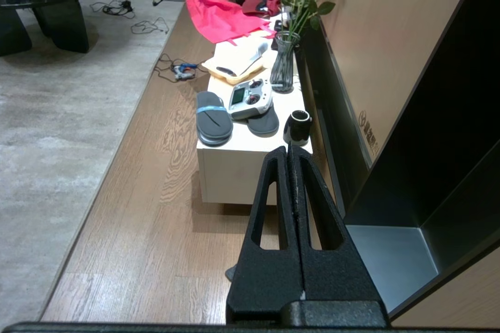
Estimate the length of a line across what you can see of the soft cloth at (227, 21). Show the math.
Actual span: about 39.3 cm
Edge pixels: (192, 21), (265, 21)
Apparent span = 265 - 192 = 73 px
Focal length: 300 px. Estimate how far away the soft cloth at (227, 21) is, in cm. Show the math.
Depth = focal length * actual span / apparent span = 300 * 39.3 / 73 = 161.5 cm
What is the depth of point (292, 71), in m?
1.166
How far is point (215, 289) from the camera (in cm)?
102.6
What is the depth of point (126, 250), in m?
1.095
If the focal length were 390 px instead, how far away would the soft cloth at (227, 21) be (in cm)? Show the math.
Depth = focal length * actual span / apparent span = 390 * 39.3 / 73 = 210.0 cm
